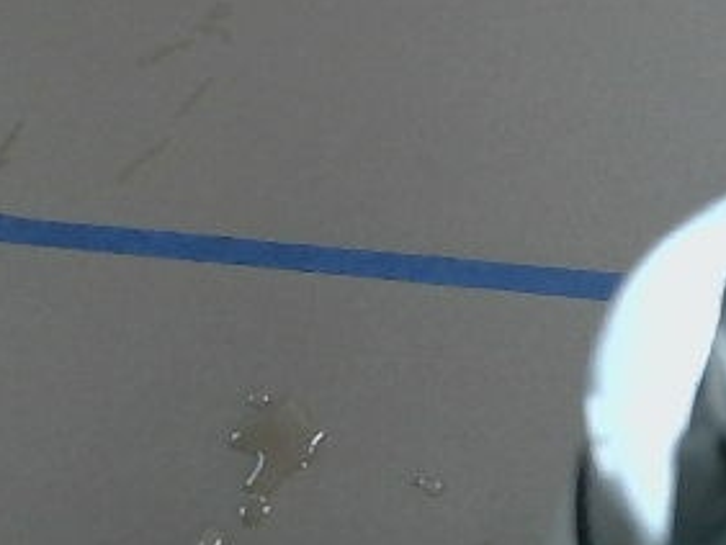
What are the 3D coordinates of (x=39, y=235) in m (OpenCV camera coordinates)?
(-0.091, -0.010, 0.358)

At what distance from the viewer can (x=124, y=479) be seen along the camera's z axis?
0.959 feet

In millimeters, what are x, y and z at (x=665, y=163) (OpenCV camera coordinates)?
(88, -32, 343)

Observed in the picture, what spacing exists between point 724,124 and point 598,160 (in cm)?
4.1

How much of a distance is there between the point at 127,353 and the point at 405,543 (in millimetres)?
97

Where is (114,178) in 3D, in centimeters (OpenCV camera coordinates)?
(-7.2, -2.7, 37.1)

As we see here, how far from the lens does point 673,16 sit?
15.40 inches

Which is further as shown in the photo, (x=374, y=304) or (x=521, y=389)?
(x=374, y=304)

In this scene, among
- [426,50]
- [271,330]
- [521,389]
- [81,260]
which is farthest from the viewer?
[426,50]

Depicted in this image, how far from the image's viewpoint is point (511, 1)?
40.8 cm

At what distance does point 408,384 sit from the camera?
0.985ft

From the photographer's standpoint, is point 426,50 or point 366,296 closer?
point 366,296

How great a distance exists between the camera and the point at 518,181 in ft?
1.137

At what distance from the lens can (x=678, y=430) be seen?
13.4 centimetres

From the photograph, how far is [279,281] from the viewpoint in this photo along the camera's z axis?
332mm

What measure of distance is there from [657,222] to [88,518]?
0.550 ft

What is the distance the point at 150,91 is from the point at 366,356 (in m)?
0.137

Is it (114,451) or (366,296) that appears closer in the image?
(114,451)

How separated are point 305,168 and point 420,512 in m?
0.128

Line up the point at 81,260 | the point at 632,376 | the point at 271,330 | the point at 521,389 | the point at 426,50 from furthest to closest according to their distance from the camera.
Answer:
the point at 426,50 → the point at 81,260 → the point at 271,330 → the point at 521,389 → the point at 632,376

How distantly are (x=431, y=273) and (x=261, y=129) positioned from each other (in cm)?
8.4

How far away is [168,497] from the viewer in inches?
11.29

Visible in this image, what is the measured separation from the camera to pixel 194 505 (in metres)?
0.284
